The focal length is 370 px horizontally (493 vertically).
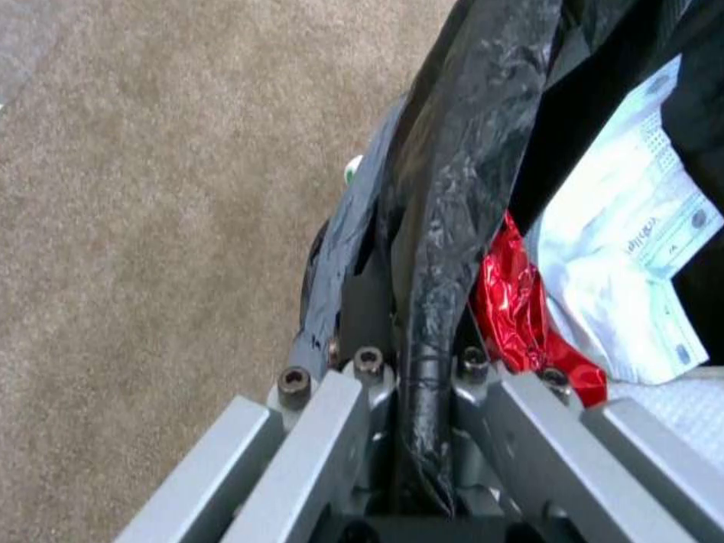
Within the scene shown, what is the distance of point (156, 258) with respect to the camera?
0.319 meters

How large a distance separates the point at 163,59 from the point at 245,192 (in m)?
0.130

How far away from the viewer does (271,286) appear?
1.159ft

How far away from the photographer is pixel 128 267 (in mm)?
308

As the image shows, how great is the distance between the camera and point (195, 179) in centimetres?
35.0

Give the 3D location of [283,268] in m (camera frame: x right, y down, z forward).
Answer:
(-0.076, -0.002, 0.362)

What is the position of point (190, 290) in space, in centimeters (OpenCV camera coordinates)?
(-14.9, 1.2, 32.3)

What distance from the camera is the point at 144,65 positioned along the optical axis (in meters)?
0.360

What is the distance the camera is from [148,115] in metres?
0.348

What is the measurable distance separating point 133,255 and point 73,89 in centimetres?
12.9

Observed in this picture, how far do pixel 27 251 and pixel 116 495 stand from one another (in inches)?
6.15

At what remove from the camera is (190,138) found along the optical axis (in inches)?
14.13

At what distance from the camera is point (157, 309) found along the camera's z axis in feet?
1.013

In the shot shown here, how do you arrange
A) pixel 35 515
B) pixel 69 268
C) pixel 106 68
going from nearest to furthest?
pixel 35 515, pixel 69 268, pixel 106 68

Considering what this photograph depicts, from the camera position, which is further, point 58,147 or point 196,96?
point 196,96

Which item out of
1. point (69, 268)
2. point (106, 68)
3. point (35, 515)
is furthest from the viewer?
point (106, 68)

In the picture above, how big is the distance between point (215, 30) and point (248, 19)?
41mm

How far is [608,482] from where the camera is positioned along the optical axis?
0.063 metres

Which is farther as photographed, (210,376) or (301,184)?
(301,184)

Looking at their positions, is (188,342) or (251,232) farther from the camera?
(251,232)

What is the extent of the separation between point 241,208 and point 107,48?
6.61 inches

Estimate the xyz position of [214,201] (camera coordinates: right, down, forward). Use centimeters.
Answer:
(-14.0, -5.0, 35.2)

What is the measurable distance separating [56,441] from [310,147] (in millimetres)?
292
